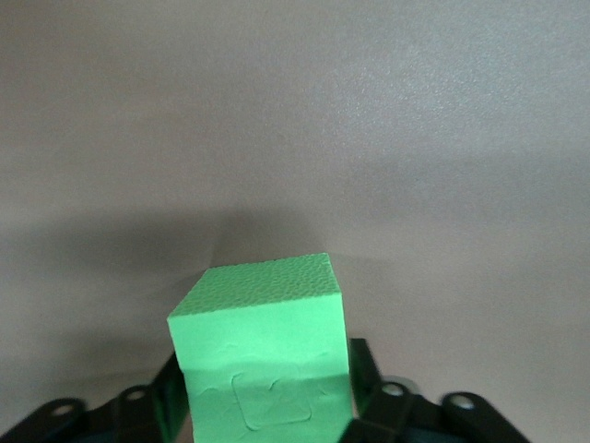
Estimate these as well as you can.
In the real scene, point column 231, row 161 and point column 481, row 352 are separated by 15.9 cm, point to point.
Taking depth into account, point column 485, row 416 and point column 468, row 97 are 13.2 cm apart.
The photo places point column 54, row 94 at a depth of 16.3 cm.
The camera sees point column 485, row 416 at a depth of 9.6 cm.
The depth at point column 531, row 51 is 16.0 cm.
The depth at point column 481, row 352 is 18.3 cm.
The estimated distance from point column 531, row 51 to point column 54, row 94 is 21.9 cm.
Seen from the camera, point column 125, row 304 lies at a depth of 17.9 cm.
